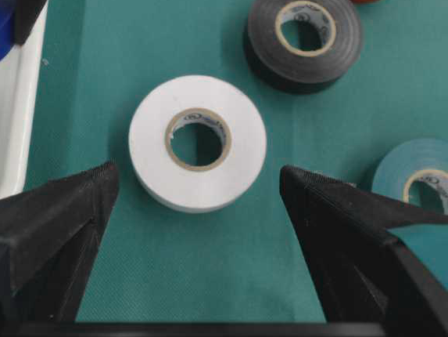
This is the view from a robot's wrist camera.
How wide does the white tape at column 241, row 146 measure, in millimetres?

75 mm

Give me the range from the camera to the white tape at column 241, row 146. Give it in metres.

0.270 m

